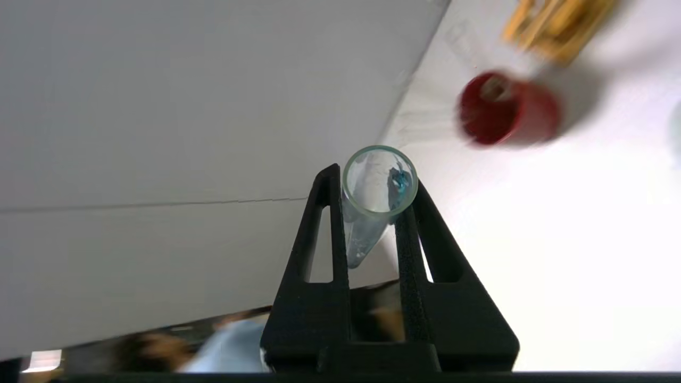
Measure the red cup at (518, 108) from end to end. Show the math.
Physical span ≈ 10.4 cm
Endpoints: (459, 108), (558, 108)
Span in the image = 558 − 459 = 99 px
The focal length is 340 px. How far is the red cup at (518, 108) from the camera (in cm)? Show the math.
Distance = focal length × physical span / span in the image = 340 × 10.4 / 99 = 35.7 cm
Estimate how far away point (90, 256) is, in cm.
59.1
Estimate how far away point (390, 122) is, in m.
0.64
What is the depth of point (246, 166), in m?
0.59
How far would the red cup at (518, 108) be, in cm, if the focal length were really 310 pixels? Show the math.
Distance = focal length × physical span / span in the image = 310 × 10.4 / 99 = 32.6 cm
